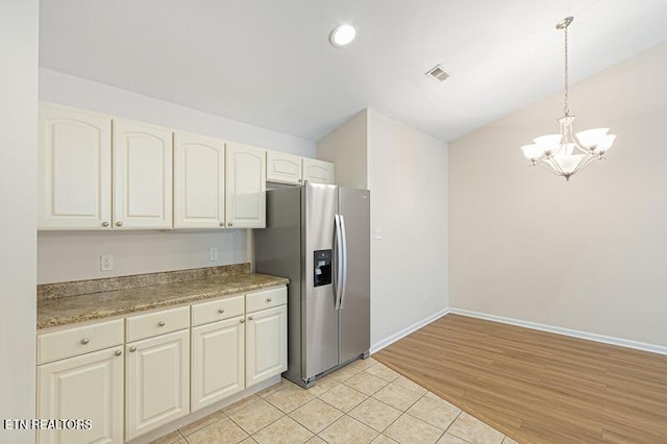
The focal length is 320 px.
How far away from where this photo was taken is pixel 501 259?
448 centimetres

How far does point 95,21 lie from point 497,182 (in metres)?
4.60

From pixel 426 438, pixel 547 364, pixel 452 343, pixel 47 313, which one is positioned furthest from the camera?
pixel 452 343

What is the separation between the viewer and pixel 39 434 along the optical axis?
1.56 metres

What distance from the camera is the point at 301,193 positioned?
2.70 metres

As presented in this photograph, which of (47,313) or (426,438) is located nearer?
(47,313)

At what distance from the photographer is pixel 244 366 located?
2451mm

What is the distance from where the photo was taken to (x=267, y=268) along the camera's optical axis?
3027 millimetres

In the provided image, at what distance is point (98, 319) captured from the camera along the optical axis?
5.79 feet

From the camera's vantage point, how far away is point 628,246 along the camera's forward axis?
360 cm

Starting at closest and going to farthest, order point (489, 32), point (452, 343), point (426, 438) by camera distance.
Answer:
point (426, 438)
point (489, 32)
point (452, 343)

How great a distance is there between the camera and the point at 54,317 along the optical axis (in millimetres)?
1640

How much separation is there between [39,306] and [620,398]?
165 inches

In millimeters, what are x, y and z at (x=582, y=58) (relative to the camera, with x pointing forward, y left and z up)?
(3375, -2631, 1726)

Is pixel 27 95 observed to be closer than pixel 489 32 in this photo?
Yes

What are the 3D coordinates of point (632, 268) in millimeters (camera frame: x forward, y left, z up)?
(3584, -3356, -521)

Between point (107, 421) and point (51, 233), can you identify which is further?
point (51, 233)

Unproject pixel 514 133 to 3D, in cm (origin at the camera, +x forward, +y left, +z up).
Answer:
(433, -245, 120)

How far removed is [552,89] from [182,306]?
4629mm

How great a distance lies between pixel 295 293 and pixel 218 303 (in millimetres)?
683

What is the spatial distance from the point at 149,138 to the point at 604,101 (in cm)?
477

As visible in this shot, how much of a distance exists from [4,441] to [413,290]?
3.73 meters

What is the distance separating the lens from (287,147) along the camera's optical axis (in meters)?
3.65
